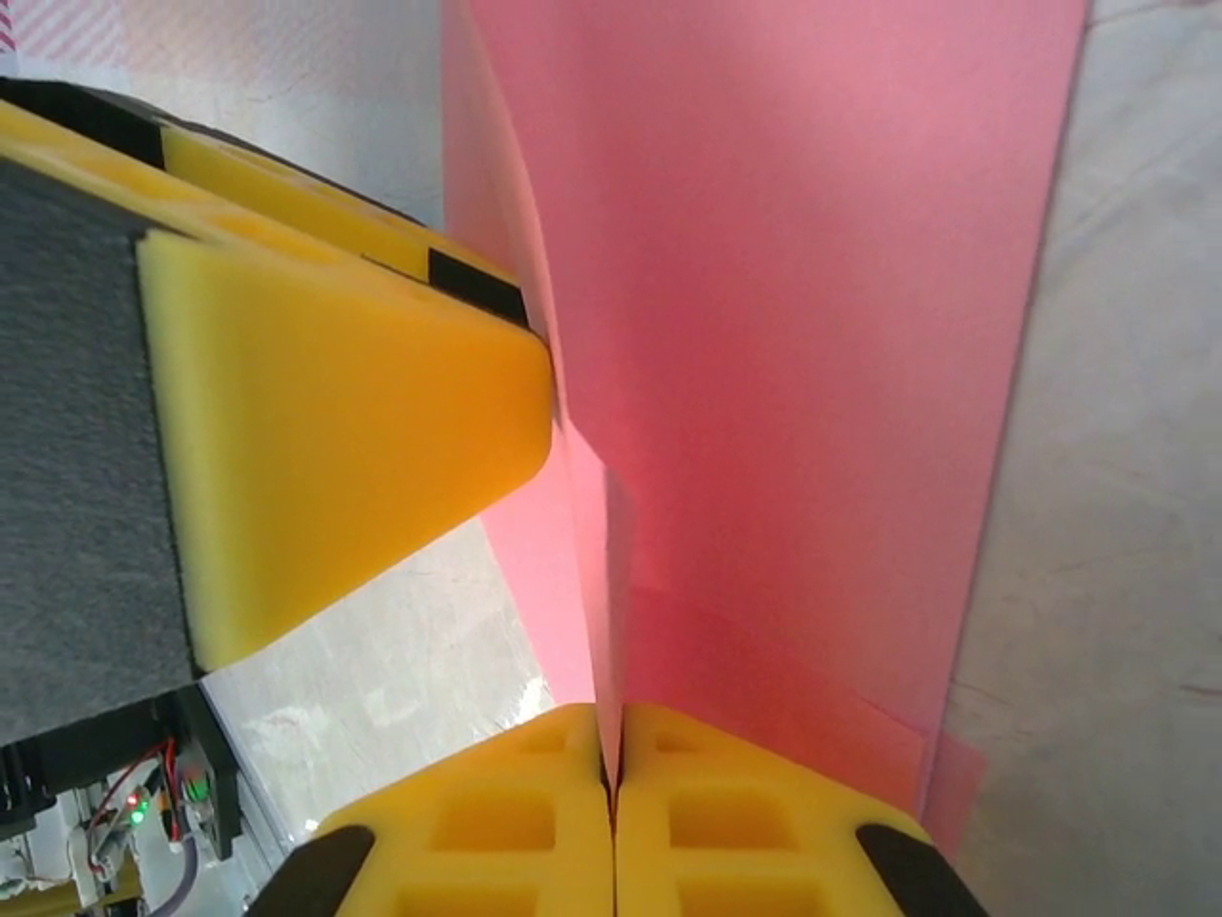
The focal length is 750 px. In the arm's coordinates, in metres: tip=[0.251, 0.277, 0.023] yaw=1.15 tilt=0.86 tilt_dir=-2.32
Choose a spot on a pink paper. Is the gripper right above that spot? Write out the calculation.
Pink paper: pixel (770, 211)
Where the gripper would land: (689, 703)
Offset right in the image ~ 0.013 m
Offset up in the image ~ 0.063 m
Image right, in the arm's axes = (cos(yaw), sin(yaw)) = (cos(1.15), sin(1.15)) = (0.408, 0.913)
Image up, in the arm's axes = (-sin(yaw), cos(yaw)) = (-0.913, 0.408)
Move = offset right * image right + offset up * image up = 0.013 * (0.408, 0.913) + 0.063 * (-0.913, 0.408) = (-0.052, 0.038) m
Goal = tip + move = (0.251, 0.277) + (-0.052, 0.038) = (0.199, 0.315) m
Distance to move = sqrt((-0.052)**2 + 0.038**2) = 0.064 m
Lined up (within 0.02 m)? 0.064 >= 0.02, so no
